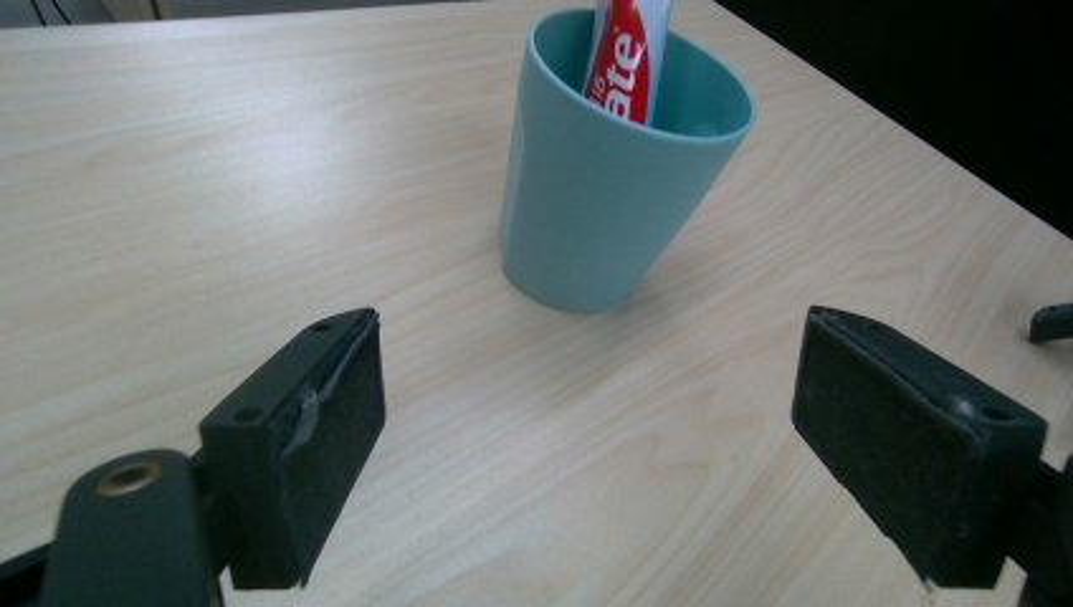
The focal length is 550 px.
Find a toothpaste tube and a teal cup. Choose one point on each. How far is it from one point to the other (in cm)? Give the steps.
Toothpaste tube: at (636, 69), depth ≈ 19.1 cm
Teal cup: at (608, 175), depth ≈ 18.5 cm
Difference in the image plane ≈ 4.0 cm
Depth difference = 19.1 - 18.5 = 0.6 cm
Straight-line distance = sqrt(difference in the image plane^2 + depth difference^2) = sqrt(4.0^2 + 0.6^2) = 4.0 cm
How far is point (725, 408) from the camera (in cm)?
23.7
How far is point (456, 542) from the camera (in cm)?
17.6
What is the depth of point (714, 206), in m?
0.334
